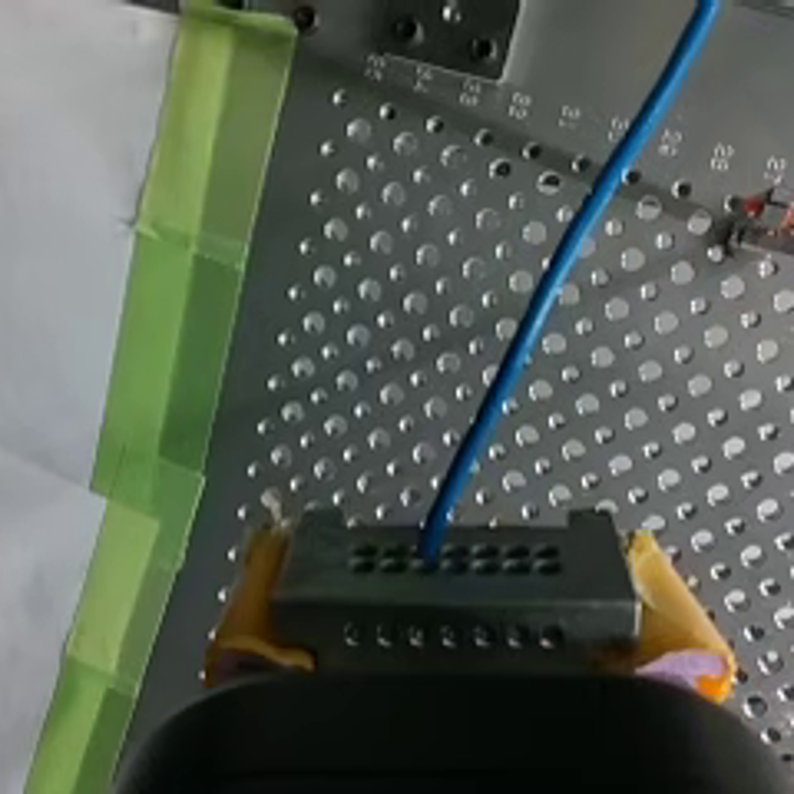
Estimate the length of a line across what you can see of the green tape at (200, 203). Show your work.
Real size: about 4.8 cm
Edges: (109, 395), (213, 416)
Size in the image = sqrt((213 - 109)^2 + (416 - 395)^2) = 106 px
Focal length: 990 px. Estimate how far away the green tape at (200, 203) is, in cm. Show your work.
Depth = focal length * real size / size in the image = 990 * 4.8 / 106 = 44.8 cm
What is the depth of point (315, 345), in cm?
42.1
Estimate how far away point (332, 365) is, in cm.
42.1
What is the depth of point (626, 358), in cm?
39.8
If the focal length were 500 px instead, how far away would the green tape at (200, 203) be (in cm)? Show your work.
Depth = focal length * real size / size in the image = 500 * 4.8 / 106 = 22.6 cm
